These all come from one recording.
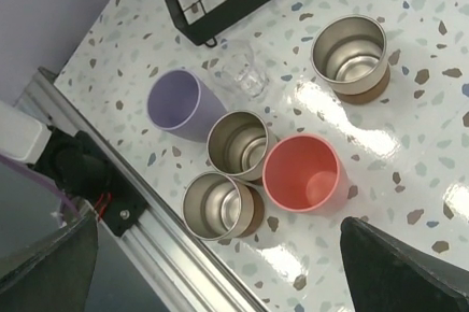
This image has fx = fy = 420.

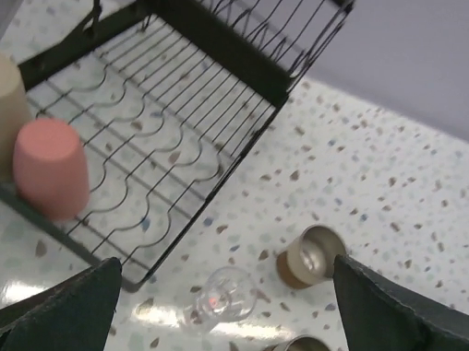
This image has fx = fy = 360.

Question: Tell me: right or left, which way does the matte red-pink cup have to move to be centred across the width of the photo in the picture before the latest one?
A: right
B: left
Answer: B

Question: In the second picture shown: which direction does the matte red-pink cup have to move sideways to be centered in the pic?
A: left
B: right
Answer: B

